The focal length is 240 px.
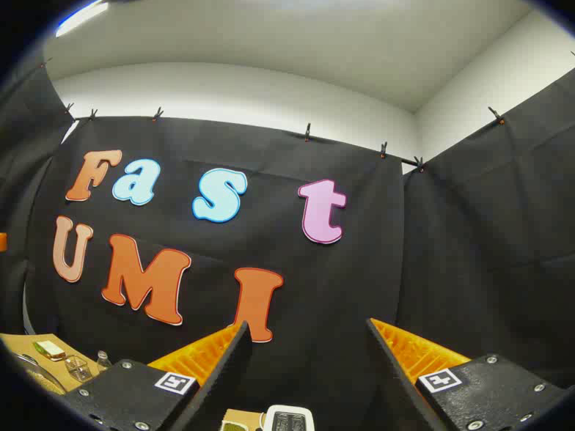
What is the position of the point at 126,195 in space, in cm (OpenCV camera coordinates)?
(-71.0, -10.3, 85.3)

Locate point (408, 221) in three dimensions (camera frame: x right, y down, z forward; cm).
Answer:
(59.6, 3.3, 105.5)

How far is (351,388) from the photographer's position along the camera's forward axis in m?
0.694

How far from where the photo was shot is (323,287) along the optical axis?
863 millimetres

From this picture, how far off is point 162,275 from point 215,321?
271 millimetres

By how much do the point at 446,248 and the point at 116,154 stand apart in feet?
5.209

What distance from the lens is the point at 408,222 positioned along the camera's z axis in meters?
1.048

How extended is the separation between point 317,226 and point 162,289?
0.680m

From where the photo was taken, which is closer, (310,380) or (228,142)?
(310,380)

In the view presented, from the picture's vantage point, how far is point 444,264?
0.730 m

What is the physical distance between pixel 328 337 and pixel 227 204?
0.721 meters

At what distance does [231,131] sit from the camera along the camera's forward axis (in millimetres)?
1131

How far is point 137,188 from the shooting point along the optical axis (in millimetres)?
878

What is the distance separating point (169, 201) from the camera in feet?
2.900

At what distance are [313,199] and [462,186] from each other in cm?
64.1

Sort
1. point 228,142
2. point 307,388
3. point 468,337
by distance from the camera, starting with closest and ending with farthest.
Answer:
point 468,337, point 307,388, point 228,142

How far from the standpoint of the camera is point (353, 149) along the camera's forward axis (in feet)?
3.951

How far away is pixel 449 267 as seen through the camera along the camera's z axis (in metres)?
0.698

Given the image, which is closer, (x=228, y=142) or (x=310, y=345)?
(x=310, y=345)

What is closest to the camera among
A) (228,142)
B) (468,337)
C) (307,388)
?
(468,337)

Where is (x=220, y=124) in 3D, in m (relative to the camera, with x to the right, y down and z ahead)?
(-0.369, -0.552, 1.148)

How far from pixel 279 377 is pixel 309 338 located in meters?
0.229
